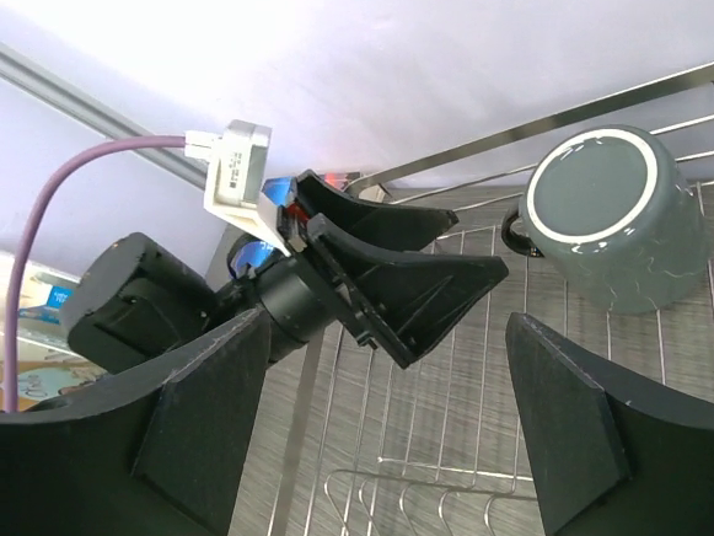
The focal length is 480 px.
**Question:** From the camera's view, does the dark grey mug at pixel (607,208) add to the count of things on the gripper's left side?
**Answer:** No.

**Question:** To close up the packing gap between the gripper and the dark grey mug at pixel (607,208), which direction should the dark grey mug at pixel (607,208) be pushed, as seen from the camera, left or right?
**Answer:** Left.

